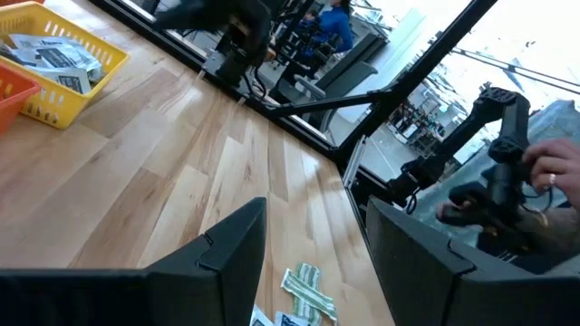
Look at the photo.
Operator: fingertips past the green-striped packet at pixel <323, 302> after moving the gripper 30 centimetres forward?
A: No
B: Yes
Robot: B
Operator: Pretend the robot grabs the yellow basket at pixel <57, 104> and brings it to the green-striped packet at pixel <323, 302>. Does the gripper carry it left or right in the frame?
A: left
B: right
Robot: B
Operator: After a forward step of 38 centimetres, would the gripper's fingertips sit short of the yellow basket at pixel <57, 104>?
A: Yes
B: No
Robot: B
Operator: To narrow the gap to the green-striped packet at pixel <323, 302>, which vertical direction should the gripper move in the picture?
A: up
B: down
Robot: B
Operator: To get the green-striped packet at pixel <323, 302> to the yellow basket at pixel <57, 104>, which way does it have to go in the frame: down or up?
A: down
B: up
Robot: B
